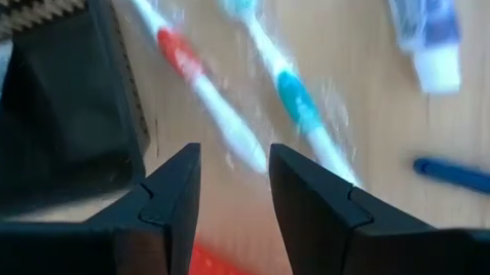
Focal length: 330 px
Is the blue stick at 473,180 left or right of the gripper, and by how much in centimeters?
11.5 to the right

